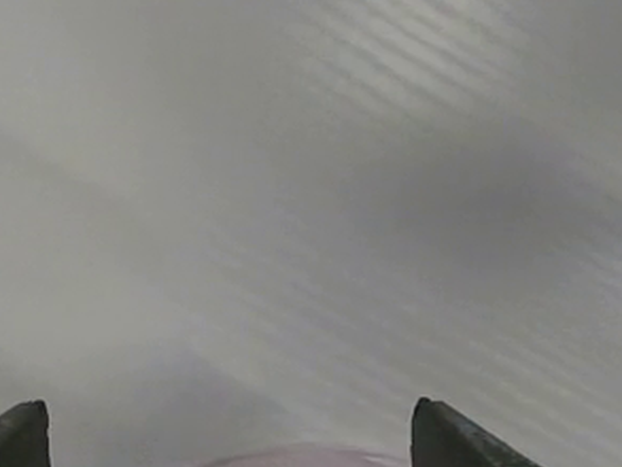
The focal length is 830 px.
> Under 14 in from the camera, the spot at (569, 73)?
Yes
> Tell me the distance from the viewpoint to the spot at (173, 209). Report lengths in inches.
7.4
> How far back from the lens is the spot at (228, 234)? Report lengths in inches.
7.5
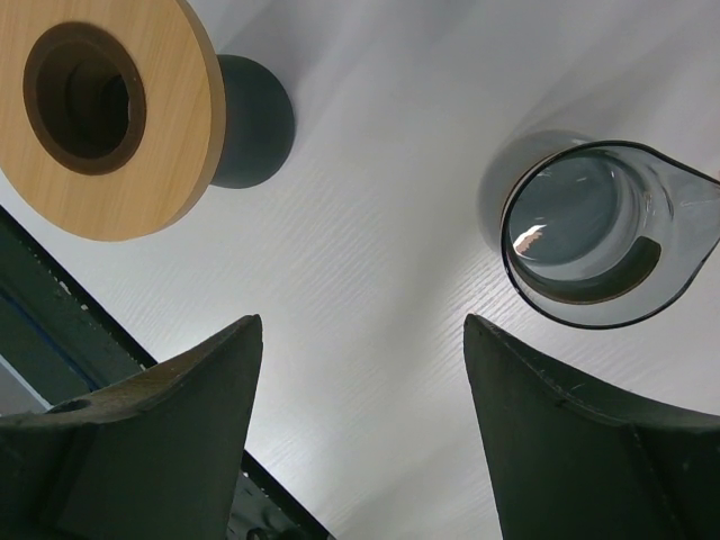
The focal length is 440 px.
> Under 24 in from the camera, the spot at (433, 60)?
Yes
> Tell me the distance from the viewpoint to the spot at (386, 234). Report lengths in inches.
12.5
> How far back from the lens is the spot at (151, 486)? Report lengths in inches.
2.8
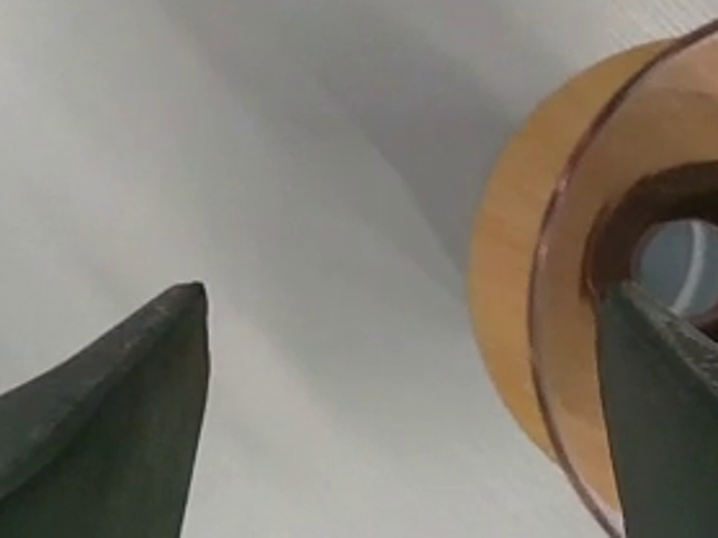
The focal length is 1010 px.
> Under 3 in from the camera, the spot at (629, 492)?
No
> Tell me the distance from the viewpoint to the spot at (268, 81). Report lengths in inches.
15.1
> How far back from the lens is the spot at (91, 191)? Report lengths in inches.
15.3
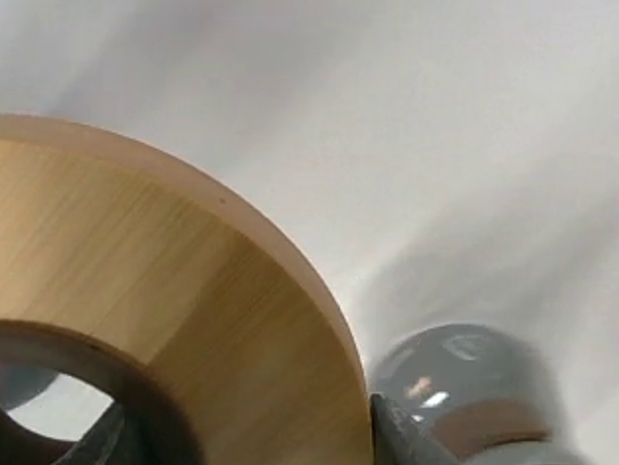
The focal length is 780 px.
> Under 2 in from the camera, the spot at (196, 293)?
No
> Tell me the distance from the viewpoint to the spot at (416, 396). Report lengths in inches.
13.9
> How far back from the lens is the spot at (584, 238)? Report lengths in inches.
13.6
